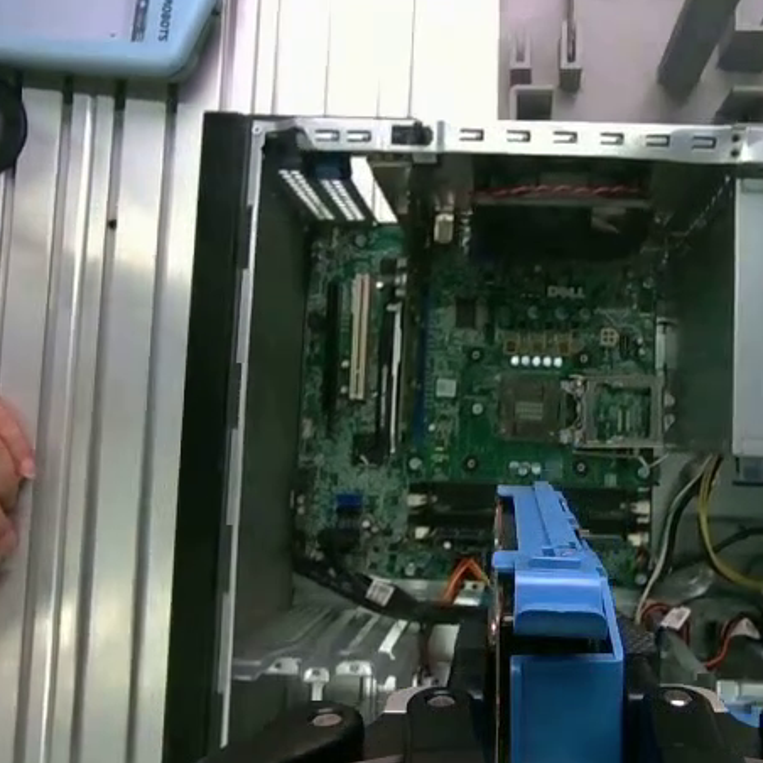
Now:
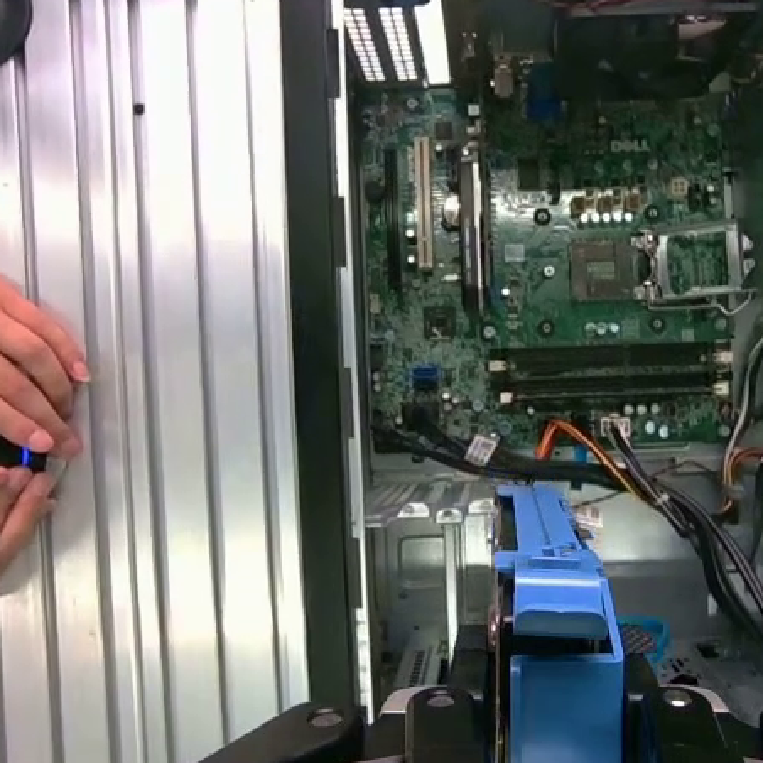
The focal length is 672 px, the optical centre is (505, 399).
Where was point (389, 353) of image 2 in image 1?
[317, 476]
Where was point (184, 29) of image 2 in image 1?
[162, 155]
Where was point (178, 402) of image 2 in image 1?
[115, 503]
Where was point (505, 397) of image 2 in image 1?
[421, 532]
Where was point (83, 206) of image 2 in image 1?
[50, 311]
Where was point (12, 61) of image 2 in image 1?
[3, 175]
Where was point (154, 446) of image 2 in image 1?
[88, 544]
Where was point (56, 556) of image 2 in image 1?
out of view
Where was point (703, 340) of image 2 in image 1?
[624, 487]
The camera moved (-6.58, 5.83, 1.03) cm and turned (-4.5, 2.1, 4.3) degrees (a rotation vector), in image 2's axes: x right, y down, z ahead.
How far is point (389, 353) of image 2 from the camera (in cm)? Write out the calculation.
Same point in image 1: (317, 476)
Lens distortion: small
Corrected for the turn = (317, 476) rotated by (4.5, -2.1, -4.3) degrees = (296, 438)
Parallax in x = 296 - 389 = -93 px
Pixels from centre = 296 - 505 = -209 px
Depth = (focal length × move right - pixels from centre × move ahead) / parallax = (672 × (-6.58) - (-209) × 1.03) / (-93) = (-4421.76 - (-215.27)) / (-93) = -4206.49 / (-93) = 45.2 cm
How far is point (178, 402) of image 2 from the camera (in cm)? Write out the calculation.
Same point in image 1: (115, 503)
Lens distortion: small
Corrected for the turn = (115, 503) rotated by (4.5, -2.1, -4.3) degrees = (93, 481)
Parallax in x = 93 - 178 = -85 px
Pixels from centre = 93 - 505 = -412 px
Depth = (focal length × move right - pixels from centre × move ahead) / parallax = (672 × (-6.58) - (-412) × 1.03) / (-85) = (-4421.76 - (-424.36)) / (-85) = -3997.4 / (-85) = 47.0 cm
